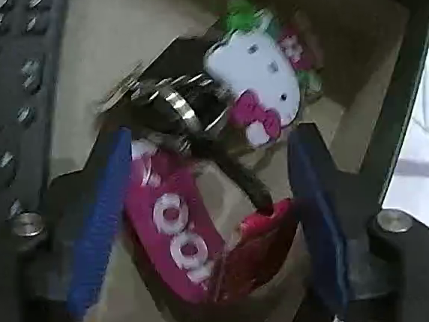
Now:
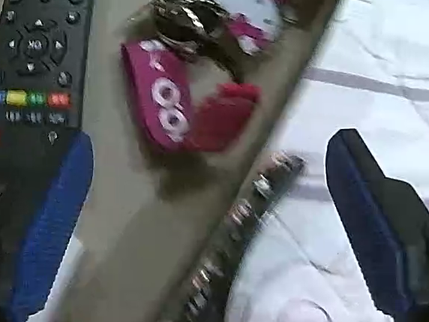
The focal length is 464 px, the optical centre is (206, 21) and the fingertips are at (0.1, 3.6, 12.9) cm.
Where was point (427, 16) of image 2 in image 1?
out of view
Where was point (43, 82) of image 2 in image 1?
out of view
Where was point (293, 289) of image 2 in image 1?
out of view
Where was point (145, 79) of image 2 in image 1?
[140, 200]
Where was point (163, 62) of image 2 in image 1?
[160, 172]
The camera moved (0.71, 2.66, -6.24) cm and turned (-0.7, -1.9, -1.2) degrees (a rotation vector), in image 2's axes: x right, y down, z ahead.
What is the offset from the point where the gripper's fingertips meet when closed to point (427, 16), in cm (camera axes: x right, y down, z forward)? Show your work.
Match in image 1: out of view, so can't triangulate
Depth by eye ≈ 25.2 cm
Right of the camera ≈ 13.1 cm
Down from the camera ≈ -0.3 cm
From the fingertips = (right, down, depth) - fingertips = (13.1, -0.3, 25.2) - (0.1, 3.6, 12.9) = (13.0, -3.9, 12.3) cm
Would closing now pinch that exact spot? no
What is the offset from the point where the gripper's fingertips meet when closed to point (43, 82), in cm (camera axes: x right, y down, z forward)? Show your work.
Match in image 1: out of view, so can't triangulate
Depth by eye ≈ 17.7 cm
Right of the camera ≈ -6.5 cm
Down from the camera ≈ 2.4 cm
From the fingertips = (right, down, depth) - fingertips = (-6.5, 2.4, 17.7) - (0.1, 3.6, 12.9) = (-6.6, -1.2, 4.8) cm
Would closing now pinch that exact spot? no
